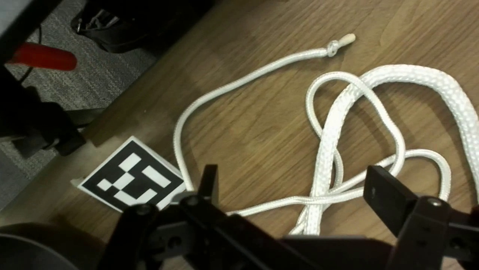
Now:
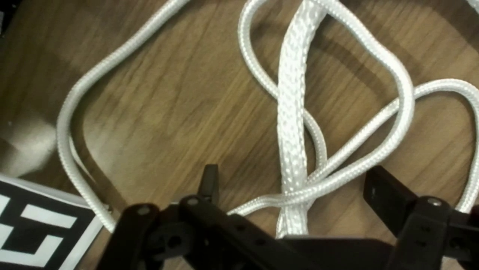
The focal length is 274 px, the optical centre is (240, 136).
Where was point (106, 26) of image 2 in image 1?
[226, 67]
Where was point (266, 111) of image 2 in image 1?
[310, 142]
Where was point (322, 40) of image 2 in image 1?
[356, 107]
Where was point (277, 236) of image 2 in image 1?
[295, 228]
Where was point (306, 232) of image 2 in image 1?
[319, 226]
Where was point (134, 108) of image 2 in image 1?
[227, 121]
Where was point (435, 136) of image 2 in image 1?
[414, 184]
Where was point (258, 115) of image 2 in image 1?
[304, 143]
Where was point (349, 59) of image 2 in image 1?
[370, 123]
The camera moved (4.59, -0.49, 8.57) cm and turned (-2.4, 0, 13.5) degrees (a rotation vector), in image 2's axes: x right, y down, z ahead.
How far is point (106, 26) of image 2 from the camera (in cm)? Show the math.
Match in image 1: (226, 67)
Lens distortion: small
Corrected for the turn = (226, 67) rotated by (2.4, 0, -13.5) degrees = (209, 60)
Shift in x = 209 - 106 = 103 px
Pixels from centre = 209 - 240 = -31 px
Depth = (focal length · move right - pixels from centre · move ahead) / shift = (274 · 4.59 - (-31) · 8.57) / 103 = (1257.66 - (-265.67)) / 103 = 1523.33 / 103 = 14.8 cm
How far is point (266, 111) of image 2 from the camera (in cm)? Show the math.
Match in image 1: (310, 142)
Lens distortion: small
Corrected for the turn = (310, 142) rotated by (2.4, 0, -13.5) degrees = (308, 114)
Shift in x = 308 - 266 = 42 px
Pixels from centre = 308 - 240 = 68 px
Depth = (focal length · move right - pixels from centre · move ahead) / shift = (274 · 4.59 - 68 · 8.57) / 42 = (1257.66 - 582.76) / 42 = 674.9 / 42 = 16.1 cm
